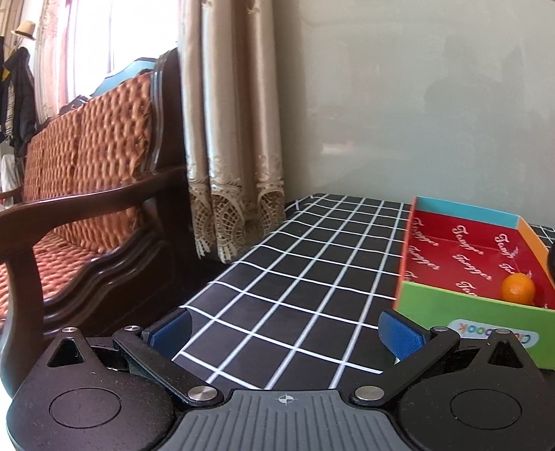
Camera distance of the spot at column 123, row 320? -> about 539 mm
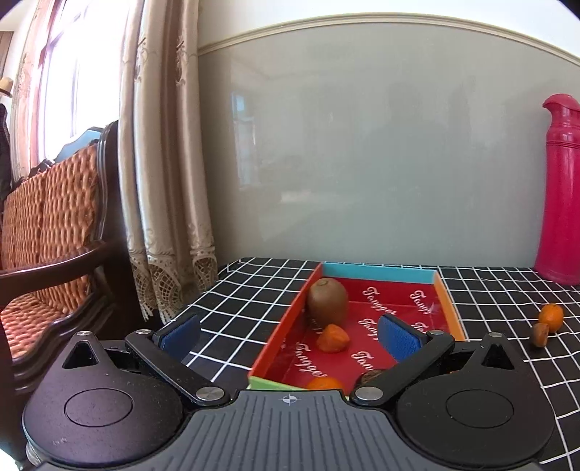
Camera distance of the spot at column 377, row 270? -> about 359 mm
